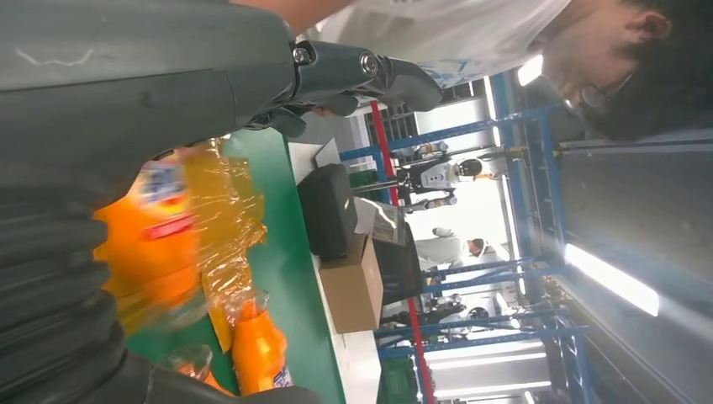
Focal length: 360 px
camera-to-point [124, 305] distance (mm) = 358
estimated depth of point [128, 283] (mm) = 368
